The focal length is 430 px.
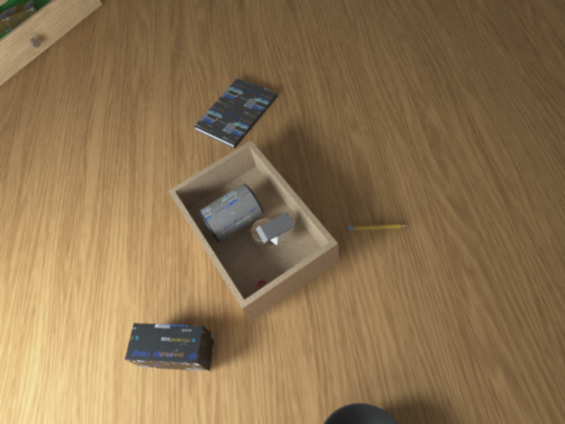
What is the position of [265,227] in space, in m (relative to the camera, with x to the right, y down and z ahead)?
(-0.030, 0.028, 0.789)

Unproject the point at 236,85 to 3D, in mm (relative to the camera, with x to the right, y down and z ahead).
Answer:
(-116, -315, 1085)

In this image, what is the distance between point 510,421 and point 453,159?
49.1 cm

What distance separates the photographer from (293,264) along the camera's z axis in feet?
2.735

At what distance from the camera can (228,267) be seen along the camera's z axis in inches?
33.49

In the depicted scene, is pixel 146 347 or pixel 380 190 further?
pixel 380 190

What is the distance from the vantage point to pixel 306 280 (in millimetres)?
805

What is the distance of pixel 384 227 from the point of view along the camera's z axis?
2.752 feet

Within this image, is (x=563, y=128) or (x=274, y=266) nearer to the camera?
(x=274, y=266)

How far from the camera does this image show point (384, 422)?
65.5 centimetres

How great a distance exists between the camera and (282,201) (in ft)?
2.980

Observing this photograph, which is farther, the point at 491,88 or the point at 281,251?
the point at 491,88

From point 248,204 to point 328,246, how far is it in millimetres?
181

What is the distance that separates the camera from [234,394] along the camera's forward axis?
73.5 centimetres

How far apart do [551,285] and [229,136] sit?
2.325 ft

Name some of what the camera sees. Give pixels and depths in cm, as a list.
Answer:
- can (232, 212): 83.2 cm
- pen (375, 227): 84.1 cm
- box (170, 346): 71.8 cm
- block (275, 227): 79.6 cm

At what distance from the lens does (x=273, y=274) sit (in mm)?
829

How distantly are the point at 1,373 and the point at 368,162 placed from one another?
828 millimetres
